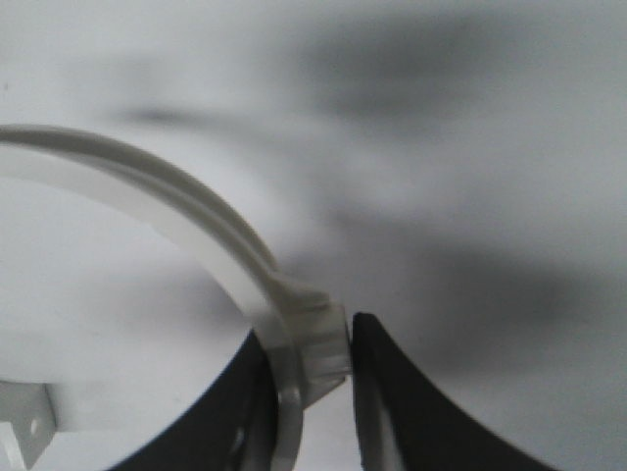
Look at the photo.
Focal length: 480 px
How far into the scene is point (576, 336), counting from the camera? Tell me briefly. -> The z-distance from the camera to point (576, 336) is 170mm.
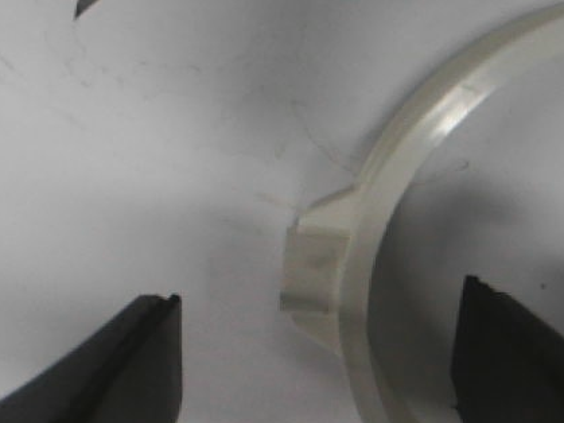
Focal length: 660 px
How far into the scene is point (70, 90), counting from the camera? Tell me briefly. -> The z-distance from the camera to point (70, 90) is 143mm.
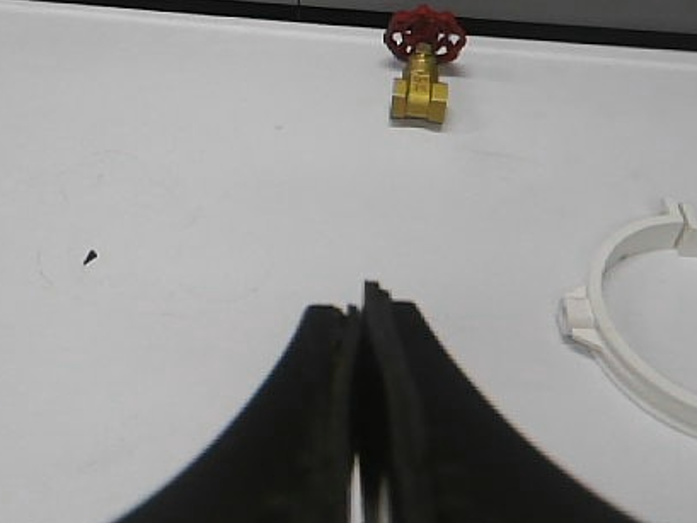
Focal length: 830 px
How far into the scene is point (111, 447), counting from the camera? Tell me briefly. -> The z-distance from the camera to point (111, 447) is 362mm.
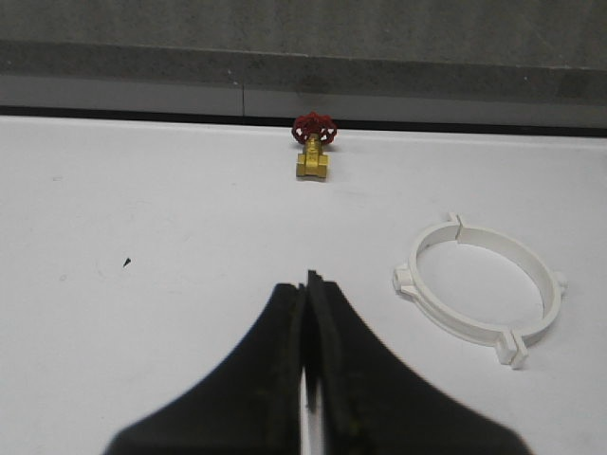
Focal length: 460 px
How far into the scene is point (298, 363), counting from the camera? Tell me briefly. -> The z-distance from the camera to point (298, 363) is 83mm.
